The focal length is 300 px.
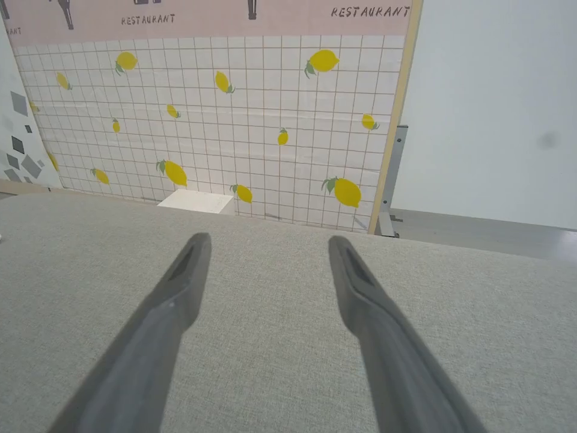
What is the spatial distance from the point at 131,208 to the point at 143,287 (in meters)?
0.217

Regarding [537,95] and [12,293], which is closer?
[12,293]

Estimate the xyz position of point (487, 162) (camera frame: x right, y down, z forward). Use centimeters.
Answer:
(61.8, -16.8, 96.9)

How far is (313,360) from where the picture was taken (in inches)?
9.72

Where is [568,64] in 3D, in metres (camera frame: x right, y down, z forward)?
(0.734, -0.400, 0.805)

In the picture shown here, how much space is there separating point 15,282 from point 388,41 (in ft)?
2.741

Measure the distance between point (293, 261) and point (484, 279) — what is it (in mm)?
216

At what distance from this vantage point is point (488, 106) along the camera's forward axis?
0.892 m

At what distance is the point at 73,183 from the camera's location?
114.4 cm

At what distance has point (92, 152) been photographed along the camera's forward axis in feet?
3.430

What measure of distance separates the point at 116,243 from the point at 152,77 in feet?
2.263

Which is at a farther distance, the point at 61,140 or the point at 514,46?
the point at 61,140

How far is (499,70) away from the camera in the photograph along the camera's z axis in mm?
843

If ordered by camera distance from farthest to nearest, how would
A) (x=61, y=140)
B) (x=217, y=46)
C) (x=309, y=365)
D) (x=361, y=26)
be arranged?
(x=61, y=140) → (x=217, y=46) → (x=361, y=26) → (x=309, y=365)

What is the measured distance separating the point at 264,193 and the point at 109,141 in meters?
0.599

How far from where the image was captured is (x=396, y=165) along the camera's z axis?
1008mm

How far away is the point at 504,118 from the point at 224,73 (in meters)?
0.814

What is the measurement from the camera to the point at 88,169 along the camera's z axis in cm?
108.9

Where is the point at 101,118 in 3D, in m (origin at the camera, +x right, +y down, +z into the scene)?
(-0.646, -0.342, 0.963)

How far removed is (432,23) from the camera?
2.685 feet

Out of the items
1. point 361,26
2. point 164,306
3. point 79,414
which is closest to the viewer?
point 79,414

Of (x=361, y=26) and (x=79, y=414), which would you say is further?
(x=361, y=26)

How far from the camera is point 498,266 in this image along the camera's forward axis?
38.3cm
